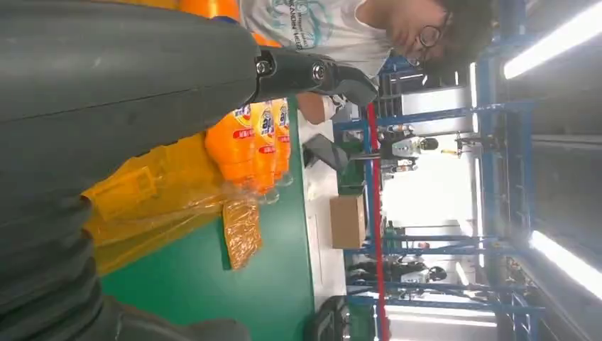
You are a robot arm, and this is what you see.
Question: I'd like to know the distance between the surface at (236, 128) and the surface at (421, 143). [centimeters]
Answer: 286.7 centimeters

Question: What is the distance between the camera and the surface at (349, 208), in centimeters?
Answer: 118.9 centimeters

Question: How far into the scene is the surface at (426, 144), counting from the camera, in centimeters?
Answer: 299.6 centimeters

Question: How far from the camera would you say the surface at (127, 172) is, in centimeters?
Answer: 32.2 centimeters

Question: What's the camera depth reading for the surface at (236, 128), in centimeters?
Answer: 41.2 centimeters

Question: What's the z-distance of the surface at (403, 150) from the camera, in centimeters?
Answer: 299.7 centimeters

